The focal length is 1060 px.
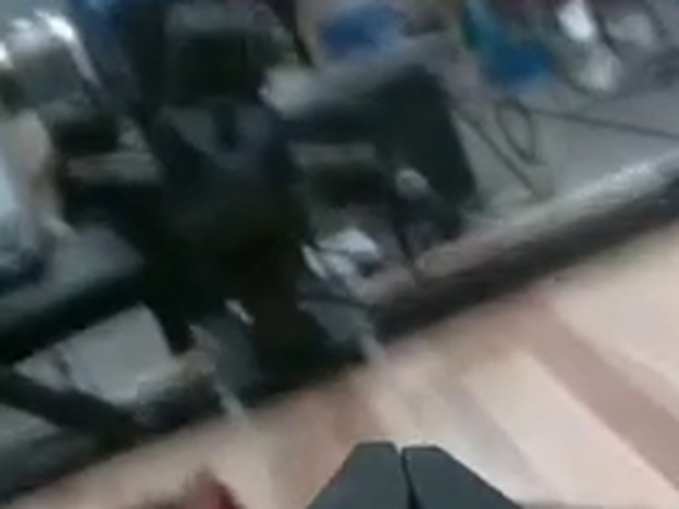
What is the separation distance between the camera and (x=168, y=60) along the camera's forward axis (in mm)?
614

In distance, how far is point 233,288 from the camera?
0.774 m

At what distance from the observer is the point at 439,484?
0.094m

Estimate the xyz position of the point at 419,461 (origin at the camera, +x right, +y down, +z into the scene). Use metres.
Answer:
(0.008, 0.020, 0.101)

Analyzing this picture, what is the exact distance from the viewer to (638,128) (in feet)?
14.928

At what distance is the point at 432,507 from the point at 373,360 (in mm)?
671

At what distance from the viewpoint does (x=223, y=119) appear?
59.0cm

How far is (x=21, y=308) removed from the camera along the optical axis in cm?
111.0

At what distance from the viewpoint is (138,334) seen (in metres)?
1.167

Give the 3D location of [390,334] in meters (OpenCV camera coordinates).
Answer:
(0.036, 0.060, 0.780)

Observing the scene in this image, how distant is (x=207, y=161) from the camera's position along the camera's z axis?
1.846 ft

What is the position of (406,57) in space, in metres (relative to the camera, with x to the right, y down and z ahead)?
(0.076, -0.226, 1.234)

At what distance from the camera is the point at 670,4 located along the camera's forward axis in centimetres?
480.1

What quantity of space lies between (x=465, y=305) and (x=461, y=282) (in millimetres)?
36
